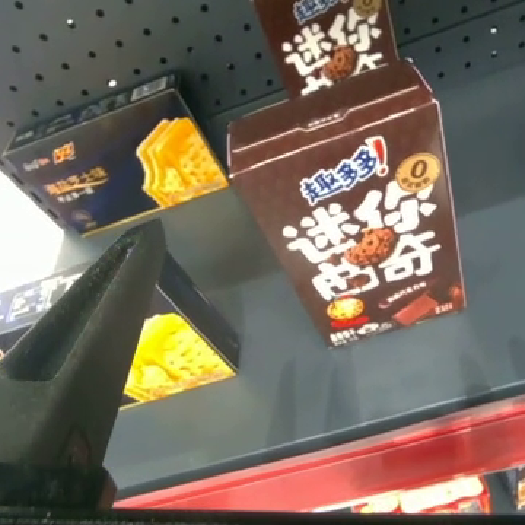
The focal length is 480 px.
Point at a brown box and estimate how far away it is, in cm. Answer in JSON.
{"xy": [339, 165], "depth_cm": 20.2}
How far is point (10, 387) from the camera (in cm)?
7.6
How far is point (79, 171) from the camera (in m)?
0.421
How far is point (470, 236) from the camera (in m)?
0.338
